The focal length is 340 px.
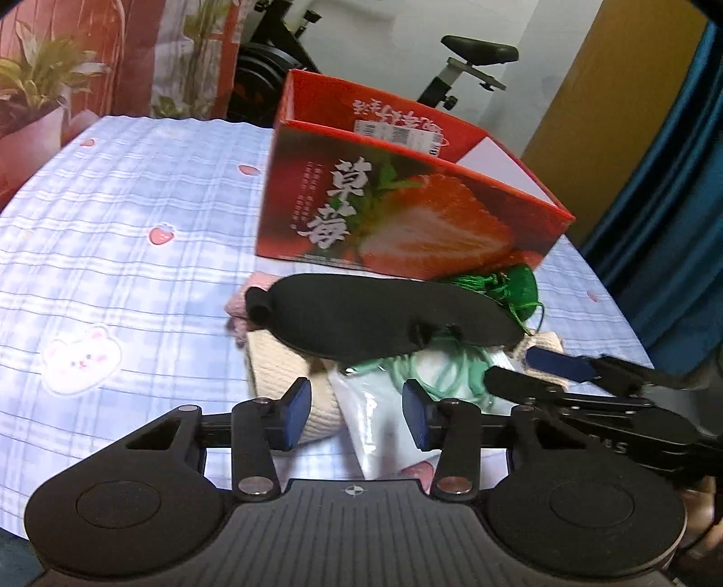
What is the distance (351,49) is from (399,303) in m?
1.263

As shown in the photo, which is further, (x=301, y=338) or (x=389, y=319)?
(x=389, y=319)

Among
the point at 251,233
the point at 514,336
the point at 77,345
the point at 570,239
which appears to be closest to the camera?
the point at 77,345

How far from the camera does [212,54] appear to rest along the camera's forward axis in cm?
64.6

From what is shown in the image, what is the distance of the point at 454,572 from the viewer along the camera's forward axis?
0.121 feet

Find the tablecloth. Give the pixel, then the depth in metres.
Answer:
[136, 253], 0.248 metres

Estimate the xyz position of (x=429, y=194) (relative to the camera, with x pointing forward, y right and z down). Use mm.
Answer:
(262, 61, -90)

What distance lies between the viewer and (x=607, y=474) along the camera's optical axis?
5.0 centimetres

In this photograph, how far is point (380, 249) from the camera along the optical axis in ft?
0.990

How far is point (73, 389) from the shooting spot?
0.159 metres

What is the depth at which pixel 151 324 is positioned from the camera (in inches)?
8.41

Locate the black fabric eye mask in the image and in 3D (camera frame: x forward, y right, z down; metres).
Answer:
(384, 316), at (0.224, 0.019, 0.008)

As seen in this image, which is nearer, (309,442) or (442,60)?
(309,442)

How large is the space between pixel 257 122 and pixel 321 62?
1.263 ft

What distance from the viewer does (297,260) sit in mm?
301

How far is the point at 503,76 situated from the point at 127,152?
131.7cm

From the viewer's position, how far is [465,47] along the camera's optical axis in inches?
29.70

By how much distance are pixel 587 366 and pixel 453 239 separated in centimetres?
16.5

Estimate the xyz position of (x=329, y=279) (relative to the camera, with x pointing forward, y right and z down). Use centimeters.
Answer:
(24.5, -1.9, -1.9)
